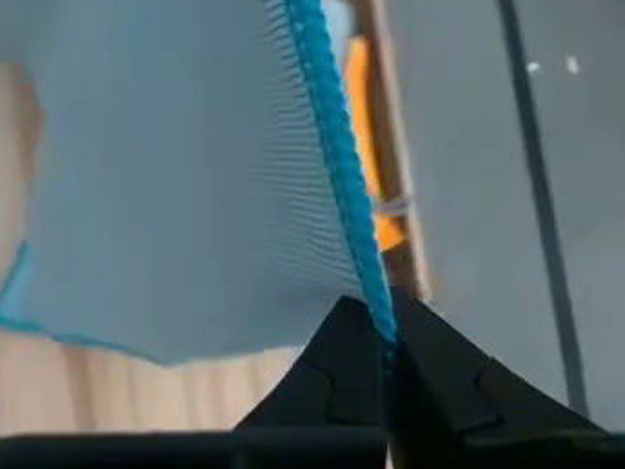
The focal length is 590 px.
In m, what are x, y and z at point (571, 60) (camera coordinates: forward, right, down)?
(1.854, 0.840, -0.563)

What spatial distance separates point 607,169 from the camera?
1.873 m

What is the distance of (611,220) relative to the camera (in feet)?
6.092

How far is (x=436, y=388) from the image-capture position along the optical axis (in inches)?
2.76

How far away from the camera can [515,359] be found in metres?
1.638

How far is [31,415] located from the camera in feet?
1.317

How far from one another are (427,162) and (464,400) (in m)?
1.554

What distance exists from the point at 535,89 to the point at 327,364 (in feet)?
6.198

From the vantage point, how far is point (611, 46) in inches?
76.27

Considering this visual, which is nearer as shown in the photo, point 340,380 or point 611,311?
point 340,380

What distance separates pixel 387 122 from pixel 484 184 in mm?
1210

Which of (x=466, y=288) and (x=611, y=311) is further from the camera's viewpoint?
(x=611, y=311)

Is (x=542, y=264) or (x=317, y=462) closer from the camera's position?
(x=317, y=462)

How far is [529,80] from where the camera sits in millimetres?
1765

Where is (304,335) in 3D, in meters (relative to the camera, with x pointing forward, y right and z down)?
(0.122, -0.002, 0.020)

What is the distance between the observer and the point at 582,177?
182.2 cm

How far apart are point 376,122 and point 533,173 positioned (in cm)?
136.6
